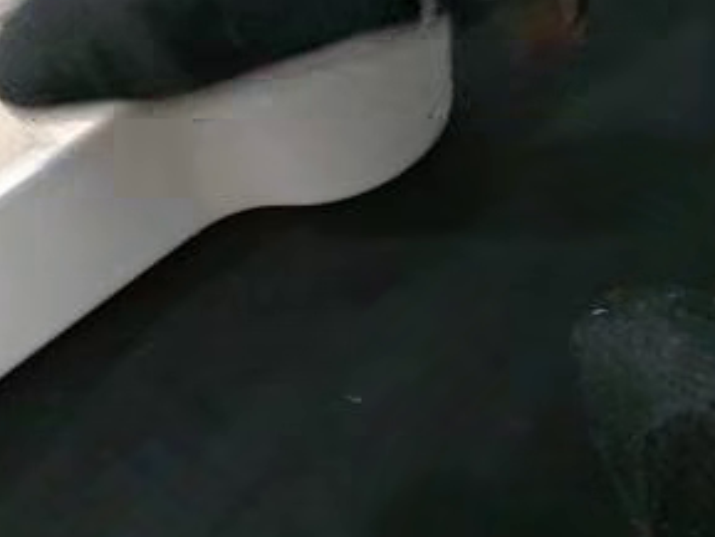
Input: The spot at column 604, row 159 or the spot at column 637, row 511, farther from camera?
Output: the spot at column 604, row 159
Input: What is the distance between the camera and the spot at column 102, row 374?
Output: 0.219 meters
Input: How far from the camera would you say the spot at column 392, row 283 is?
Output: 0.229 meters
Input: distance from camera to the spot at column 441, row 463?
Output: 0.205 meters
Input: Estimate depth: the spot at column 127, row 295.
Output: 0.231 meters
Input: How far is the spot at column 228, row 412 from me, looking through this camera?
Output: 0.214 meters
